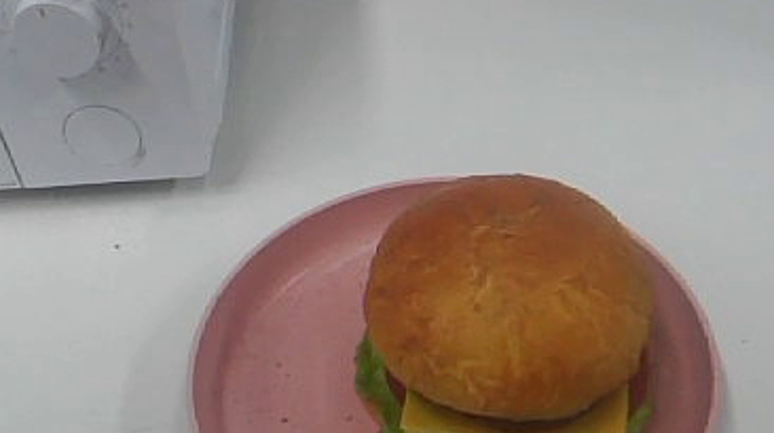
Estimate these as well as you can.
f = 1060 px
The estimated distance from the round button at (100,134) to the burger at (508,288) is 0.24m.
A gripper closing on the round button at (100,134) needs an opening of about 0.03m.
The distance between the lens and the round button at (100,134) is 0.49m.
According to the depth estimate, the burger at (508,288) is 0.34m from the camera.
